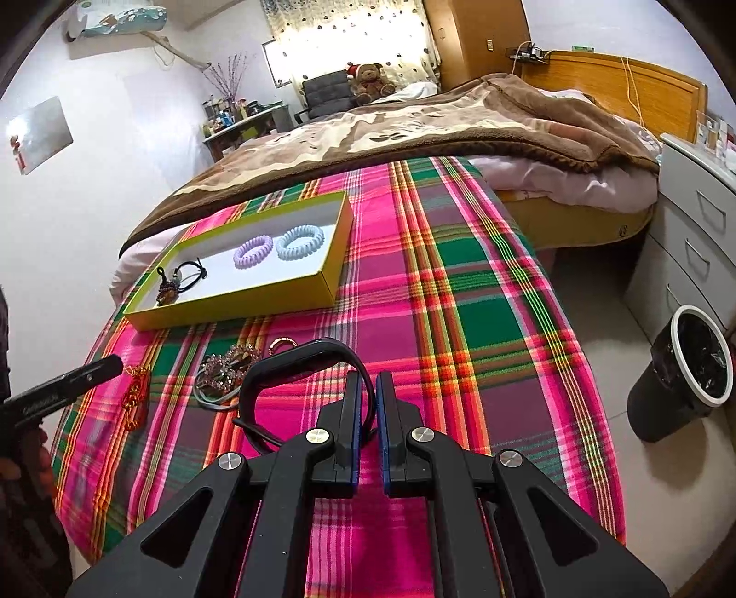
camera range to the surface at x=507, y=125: 0.734 m.
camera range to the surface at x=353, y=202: 0.345 m.
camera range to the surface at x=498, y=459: 0.060 m.
